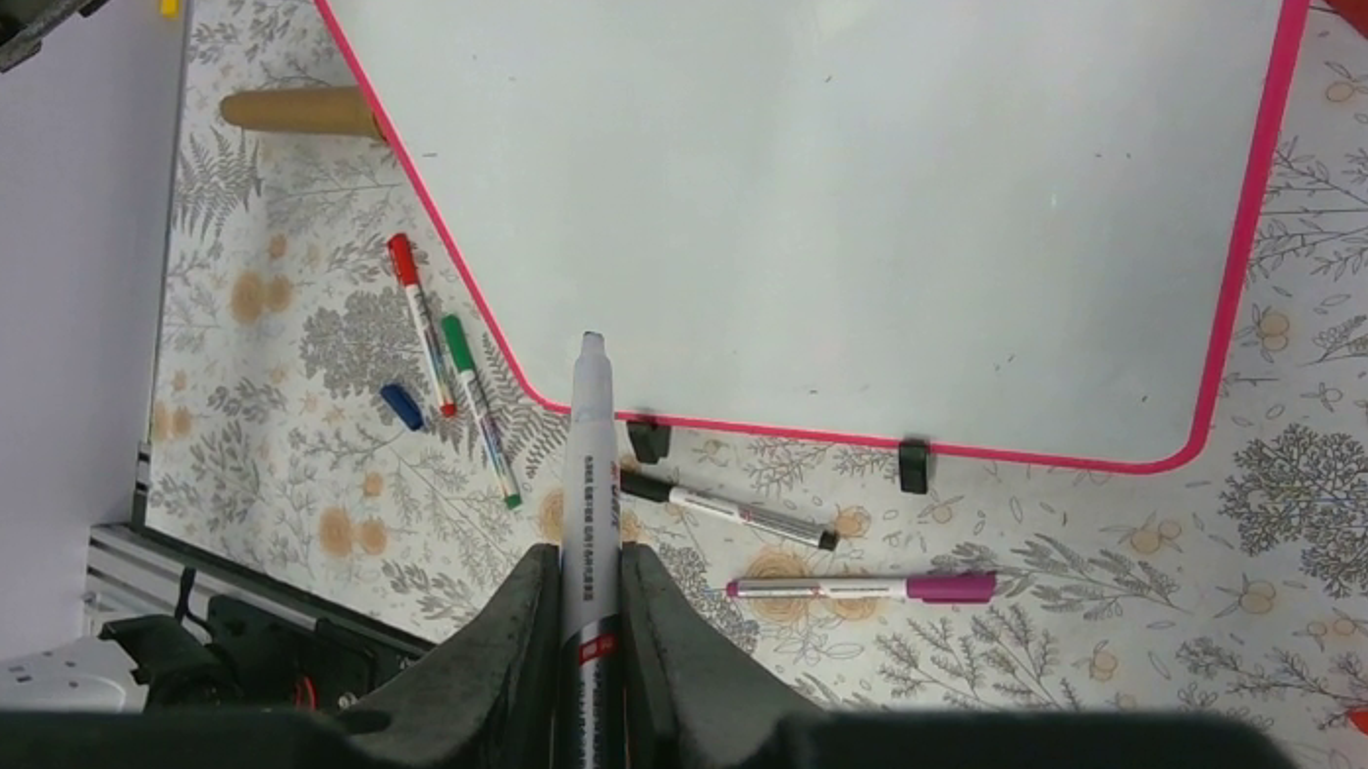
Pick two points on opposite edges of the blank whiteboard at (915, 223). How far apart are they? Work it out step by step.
Actual size ≈ 34.6 cm
Edges: (436, 223), (1255, 223)
Apparent size = 1255 − 436 = 819 px
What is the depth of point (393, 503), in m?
0.634
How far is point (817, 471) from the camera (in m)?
0.468
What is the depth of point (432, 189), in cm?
42.8
